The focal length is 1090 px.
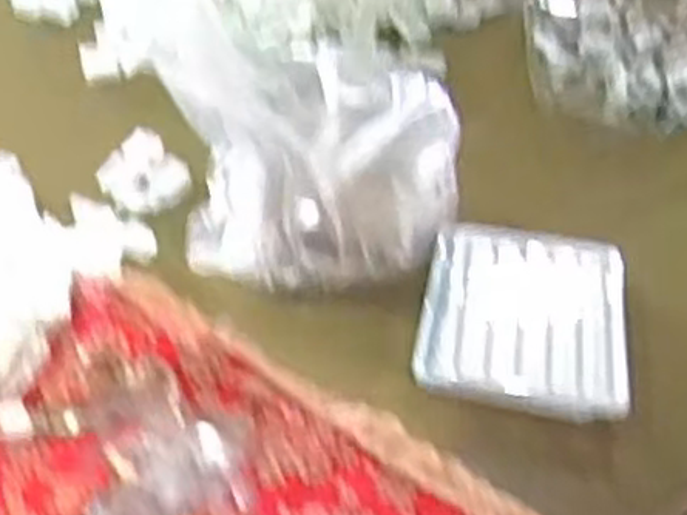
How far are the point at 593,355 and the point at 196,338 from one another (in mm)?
211

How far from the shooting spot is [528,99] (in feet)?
2.730

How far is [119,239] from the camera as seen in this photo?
0.640m

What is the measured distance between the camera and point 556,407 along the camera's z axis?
1.864 feet

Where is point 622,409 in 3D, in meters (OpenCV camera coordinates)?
(0.141, 0.077, 0.563)

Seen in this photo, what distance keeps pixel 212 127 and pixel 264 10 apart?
0.257 metres

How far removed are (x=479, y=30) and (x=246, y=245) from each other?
390mm

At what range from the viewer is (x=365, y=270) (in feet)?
2.048

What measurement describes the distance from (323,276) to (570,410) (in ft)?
0.514

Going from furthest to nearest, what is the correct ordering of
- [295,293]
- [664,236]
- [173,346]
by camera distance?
[664,236], [295,293], [173,346]

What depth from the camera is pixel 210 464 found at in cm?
51.9

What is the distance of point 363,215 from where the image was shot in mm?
602

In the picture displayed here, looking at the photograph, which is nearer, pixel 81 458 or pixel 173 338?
pixel 81 458

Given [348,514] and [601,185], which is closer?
[348,514]

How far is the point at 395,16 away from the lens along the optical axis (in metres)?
0.886

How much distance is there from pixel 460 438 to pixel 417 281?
0.107m

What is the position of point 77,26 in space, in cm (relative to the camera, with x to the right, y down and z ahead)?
(-21.0, -18.3, 85.8)

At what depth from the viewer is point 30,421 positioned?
0.507 metres

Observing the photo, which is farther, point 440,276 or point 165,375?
point 440,276

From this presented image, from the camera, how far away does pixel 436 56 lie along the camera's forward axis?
86.1cm

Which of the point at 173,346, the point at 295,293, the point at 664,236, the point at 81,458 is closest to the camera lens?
the point at 81,458

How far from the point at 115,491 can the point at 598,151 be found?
46.4 centimetres

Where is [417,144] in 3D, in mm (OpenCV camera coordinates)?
(40, -61, 591)
